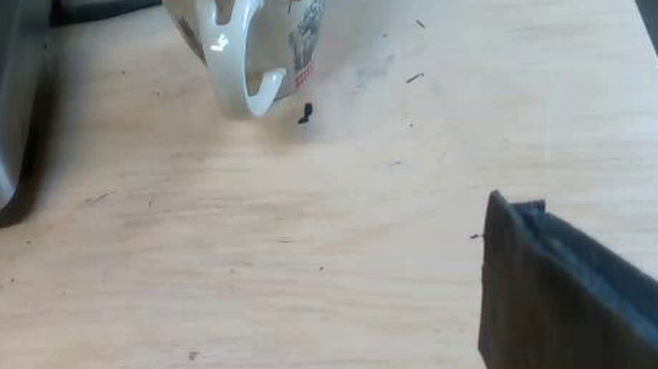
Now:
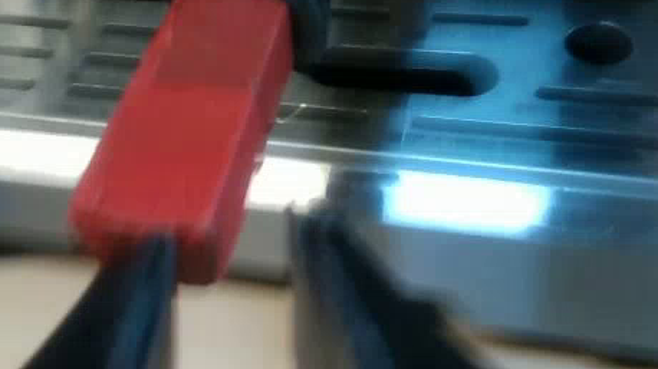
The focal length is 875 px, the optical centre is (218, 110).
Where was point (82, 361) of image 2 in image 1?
on the gripper
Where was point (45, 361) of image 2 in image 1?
on the gripper
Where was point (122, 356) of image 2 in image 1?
on the gripper
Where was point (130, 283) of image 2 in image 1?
on the gripper
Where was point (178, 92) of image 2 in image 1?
out of view
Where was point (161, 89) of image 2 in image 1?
out of view
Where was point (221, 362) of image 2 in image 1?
out of view
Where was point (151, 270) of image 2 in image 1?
on the gripper
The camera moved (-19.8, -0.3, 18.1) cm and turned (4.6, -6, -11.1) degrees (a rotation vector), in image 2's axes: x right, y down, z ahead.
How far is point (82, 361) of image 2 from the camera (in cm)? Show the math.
Match in image 1: it moves with the camera, so can't triangulate
Depth by eye ~ 9.2 cm
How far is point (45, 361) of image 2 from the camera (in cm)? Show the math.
Match in image 1: it moves with the camera, so can't triangulate
Depth by eye ~ 9.2 cm
